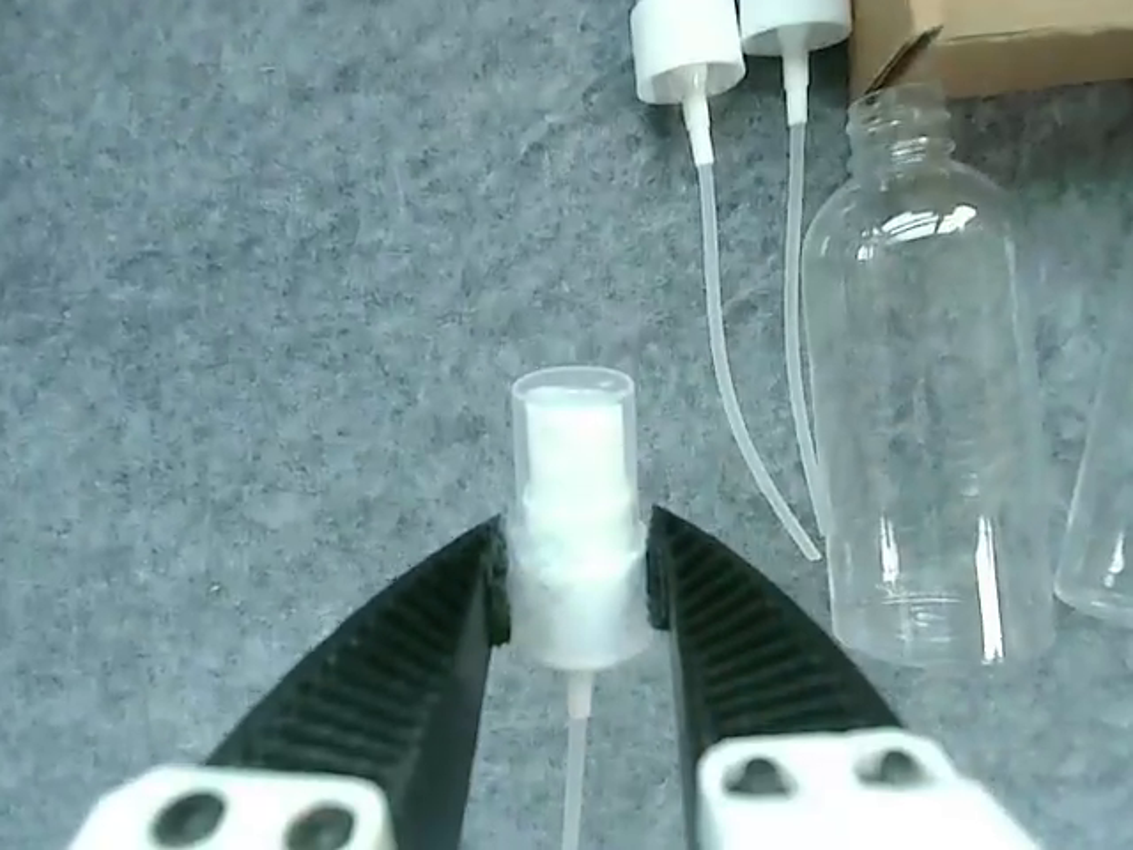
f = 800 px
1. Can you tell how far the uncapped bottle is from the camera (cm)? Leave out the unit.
18.1
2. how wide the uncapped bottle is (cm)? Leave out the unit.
4.9
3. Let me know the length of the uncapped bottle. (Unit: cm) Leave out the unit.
12.9
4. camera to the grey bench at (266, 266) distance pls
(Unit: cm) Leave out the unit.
19.2
